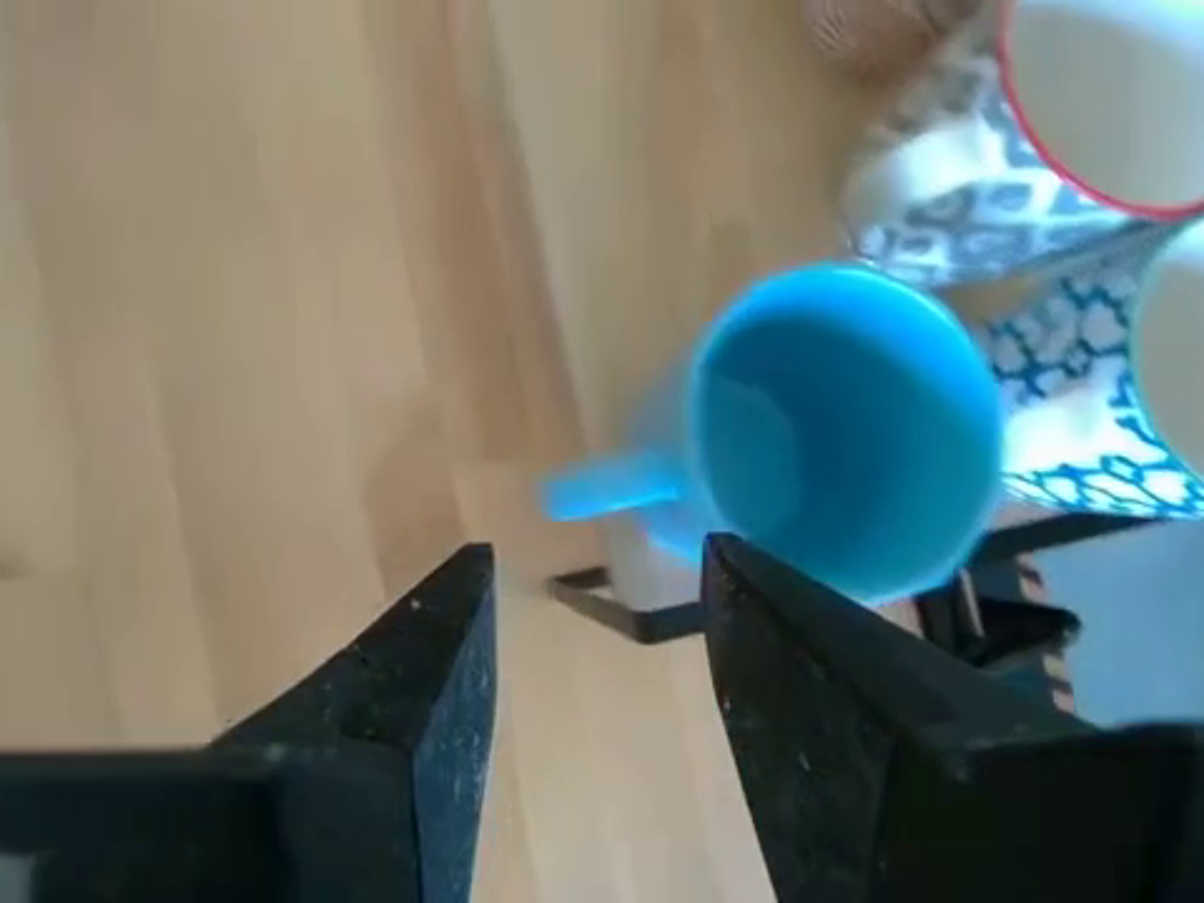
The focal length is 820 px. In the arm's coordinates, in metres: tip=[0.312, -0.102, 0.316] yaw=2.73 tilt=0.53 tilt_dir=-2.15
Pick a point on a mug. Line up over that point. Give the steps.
Mug: pixel (1155, 362)
Where the gripper would land: (470, 589)
Offset right in the picture ≈ 0.163 m
Offset up in the picture ≈ 0.057 m
Picture right, in the arm's axes = (cos(yaw), sin(yaw)) = (cos(2.73), sin(2.73)) = (-0.916, 0.400)
Picture up, in the arm's axes = (-sin(yaw), cos(yaw)) = (-0.400, -0.916)
Move = offset right × picture right + offset up × picture up = 0.163 × (-0.916, 0.400) + 0.057 × (-0.400, -0.916) = (-0.172, 0.013) m
Target = tip + move = (0.312, -0.102) + (-0.172, 0.013) = (0.140, -0.089) m
Length of the move = √((-0.172)² + 0.013²) = 0.172 m
Lined up before the move (within 0.02 m)? 0.172 ≥ 0.02, so no
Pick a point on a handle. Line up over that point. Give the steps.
Handle: pixel (615, 485)
Where the gripper would land: (470, 589)
Offset right in the picture ≈ 0.026 m
Offset up in the picture ≈ 0.026 m
Picture right, in the arm's axes = (cos(yaw), sin(yaw)) = (cos(2.73), sin(2.73)) = (-0.916, 0.400)
Picture up, in the arm's axes = (-sin(yaw), cos(yaw)) = (-0.400, -0.916)
Move = offset right × picture right + offset up × picture up = 0.026 × (-0.916, 0.400) + 0.026 × (-0.400, -0.916) = (-0.034, -0.013) m
Target = tip + move = (0.312, -0.102) + (-0.034, -0.013) = (0.278, -0.115) m
Length of the move = √((-0.034)² + (-0.013)²) = 0.036 m
Lined up before the move (within 0.02 m)? 0.036 ≥ 0.02, so no
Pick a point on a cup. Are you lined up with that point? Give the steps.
Cup: pixel (816, 440)
Where the gripper would land: (470, 589)
Offset right in the picture ≈ 0.108 m
Offset up in the picture ≈ 0.049 m
Picture right, in the arm's axes = (cos(yaw), sin(yaw)) = (cos(2.73), sin(2.73)) = (-0.916, 0.400)
Picture up, in the arm's axes = (-sin(yaw), cos(yaw)) = (-0.400, -0.916)
Move = offset right × picture right + offset up × picture up = 0.108 × (-0.916, 0.400) + 0.049 × (-0.400, -0.916) = (-0.119, -0.002) m
Target = tip + move = (0.312, -0.102) + (-0.119, -0.002) = (0.193, -0.104) m
Length of the move = √((-0.119)² + (-0.002)²) = 0.119 m
Lined up (within 0.02 m)? 0.119 ≥ 0.02, so no
